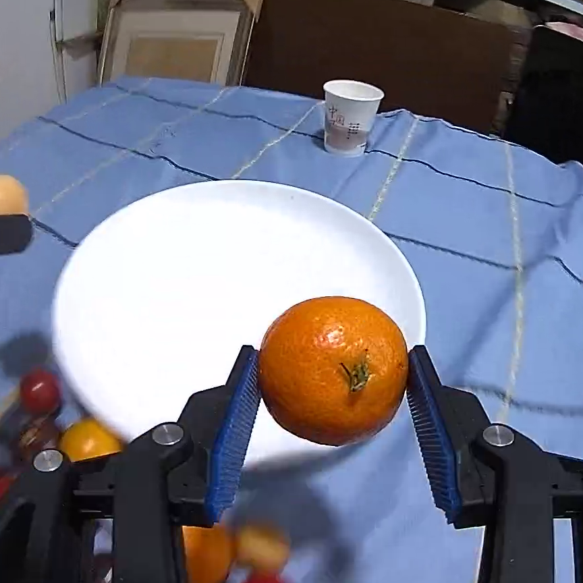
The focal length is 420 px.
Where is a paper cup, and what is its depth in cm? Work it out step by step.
Pixel: (349, 100)
Opposite edges: (324, 118), (374, 118)
Apparent span = 374 − 324 = 50 px
Real span ≈ 6.0 cm
Depth = focal length × real span ÷ apparent span = 420 × 6.0 ÷ 50 = 50.4 cm
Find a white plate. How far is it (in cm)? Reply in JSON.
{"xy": [188, 274], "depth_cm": 31.3}
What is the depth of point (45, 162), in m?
0.420
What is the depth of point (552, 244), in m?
0.404
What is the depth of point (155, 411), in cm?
21.7
